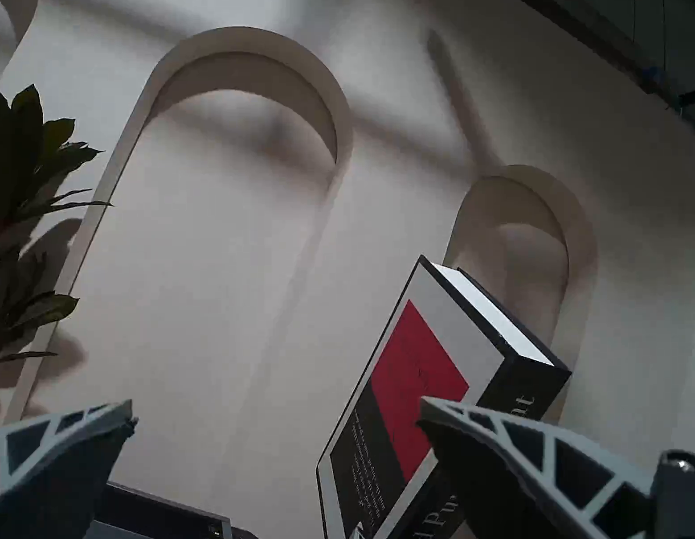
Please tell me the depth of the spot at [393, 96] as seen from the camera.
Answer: 69.1 inches.
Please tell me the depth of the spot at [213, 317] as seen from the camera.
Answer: 64.2 inches.
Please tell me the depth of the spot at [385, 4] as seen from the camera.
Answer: 70.3 inches.
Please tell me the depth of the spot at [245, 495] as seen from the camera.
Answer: 56.6 inches.
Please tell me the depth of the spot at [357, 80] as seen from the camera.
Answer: 67.3 inches.
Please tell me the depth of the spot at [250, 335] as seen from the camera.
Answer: 65.9 inches.
